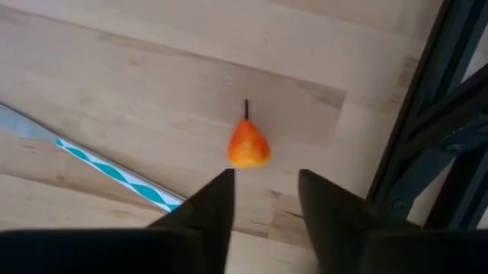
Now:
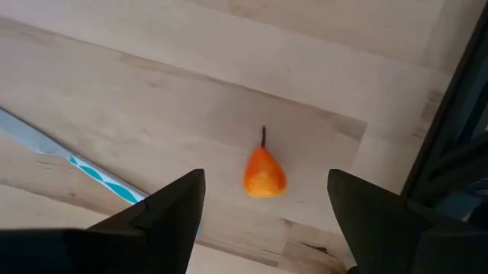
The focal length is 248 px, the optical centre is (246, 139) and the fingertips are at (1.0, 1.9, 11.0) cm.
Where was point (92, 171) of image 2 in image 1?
[79, 152]
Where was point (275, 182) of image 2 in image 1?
[259, 151]
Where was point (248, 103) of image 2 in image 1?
[231, 78]
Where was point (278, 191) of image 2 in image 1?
[262, 161]
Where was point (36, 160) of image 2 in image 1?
[22, 145]
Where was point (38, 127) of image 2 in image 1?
[21, 111]
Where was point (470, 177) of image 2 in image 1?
[441, 133]
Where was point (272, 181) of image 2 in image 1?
[256, 151]
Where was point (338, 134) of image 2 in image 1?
[319, 104]
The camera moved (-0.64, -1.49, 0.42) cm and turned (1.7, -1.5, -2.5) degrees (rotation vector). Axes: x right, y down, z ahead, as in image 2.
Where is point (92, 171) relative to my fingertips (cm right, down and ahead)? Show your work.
Match in image 1: (79, 152)
Lens distortion: small
With the camera's turn undone = (79, 152) rotated by (-1.7, 1.5, 2.5) degrees = (87, 152)
Shift in y = 152 - 171 = -19 px
Pixels from centre = 152 - 139 = 13 px
Depth = (focal length * move down - pixels from centre * move ahead) / shift = (248 * (-1.49) - 13 * 0.42) / (-19) = (-369.52 - 5.46) / (-19) = -374.98 / (-19) = 19.7 cm
Right of the camera = (x - centre x) * depth / focal length = (92 - 246) * 19.7 / 248 = -12.2 cm
Down from the camera = (y - centre y) * depth / focal length = (171 - 139) * 19.7 / 248 = 2.5 cm
Offset = (right, down, depth) - fingertips = (-12.2, 2.5, 19.7) - (1.0, 1.9, 11.0) = (-13.2, 0.6, 8.7) cm
If I closed now, would that point be between the fingertips? no
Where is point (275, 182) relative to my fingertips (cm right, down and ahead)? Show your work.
Match in image 1: (259, 151)
Lens distortion: small
With the camera's turn undone = (259, 151) rotated by (-1.7, 1.5, 2.5) degrees = (265, 159)
Shift in y = 159 - 182 = -23 px
Pixels from centre = 159 - 139 = 20 px
Depth = (focal length * move down - pixels from centre * move ahead) / shift = (248 * (-1.49) - 20 * 0.42) / (-23) = (-369.52 - 8.4) / (-23) = -377.92 / (-23) = 16.4 cm
Right of the camera = (x - centre x) * depth / focal length = (275 - 246) * 16.4 / 248 = 1.9 cm
Down from the camera = (y - centre y) * depth / focal length = (182 - 139) * 16.4 / 248 = 2.8 cm
Offset = (right, down, depth) - fingertips = (1.9, 2.8, 16.4) - (1.0, 1.9, 11.0) = (0.9, 0.9, 5.4) cm
If I closed now, would that point be between the fingertips? no
